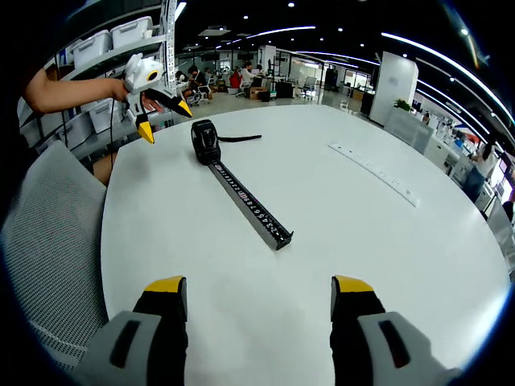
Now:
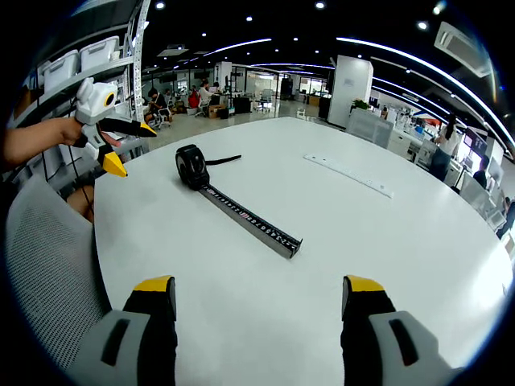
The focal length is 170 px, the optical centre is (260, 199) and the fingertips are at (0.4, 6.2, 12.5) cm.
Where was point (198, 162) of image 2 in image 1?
[209, 136]
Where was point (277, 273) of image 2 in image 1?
[257, 263]
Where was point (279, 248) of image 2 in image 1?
[267, 237]
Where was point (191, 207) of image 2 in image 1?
[197, 181]
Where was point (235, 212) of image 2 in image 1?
[234, 191]
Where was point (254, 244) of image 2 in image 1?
[245, 228]
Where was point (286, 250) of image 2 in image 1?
[273, 240]
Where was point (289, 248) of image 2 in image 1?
[276, 239]
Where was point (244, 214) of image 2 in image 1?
[242, 194]
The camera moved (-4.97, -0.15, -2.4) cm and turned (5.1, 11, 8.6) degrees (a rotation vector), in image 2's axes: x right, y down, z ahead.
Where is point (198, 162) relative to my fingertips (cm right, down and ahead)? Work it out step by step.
Match in image 1: (209, 136)
Lens distortion: small
Corrected for the turn = (209, 136) rotated by (-5.1, -11, -8.6) degrees = (164, 159)
Shift in x = 164 - 198 = -34 px
Pixels from centre = 164 - 260 = -96 px
Depth = (focal length * move right - pixels from centre * move ahead) / shift = (170 * (-4.97) - (-96) * (-2.4)) / (-34) = (-844.9 - 230.4) / (-34) = -1075.3 / (-34) = 31.6 cm
Right of the camera: about -12.3 cm
Down from the camera: about -7.4 cm
Offset = (right, down, depth) - fingertips = (-12.3, -7.4, 31.6) - (0.4, 6.2, 12.5) = (-12.7, -13.6, 19.1) cm
Between the fingers? no
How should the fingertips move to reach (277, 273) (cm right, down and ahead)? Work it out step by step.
Match in image 1: (257, 263)
Lens distortion: small
Corrected for the turn = (257, 263) rotated by (-5.1, -11, -8.6) degrees = (235, 284)
Shift in x = 235 - 277 = -42 px
Pixels from centre = 235 - 260 = -25 px
Depth = (focal length * move right - pixels from centre * move ahead) / shift = (170 * (-4.97) - (-25) * (-2.4)) / (-42) = (-844.9 - 60) / (-42) = -904.9 / (-42) = 21.5 cm
Right of the camera: about 2.3 cm
Down from the camera: about 10.2 cm
Offset = (right, down, depth) - fingertips = (2.3, 10.2, 21.5) - (0.4, 6.2, 12.5) = (1.9, 4.0, 9.0) cm
Between the fingers? no
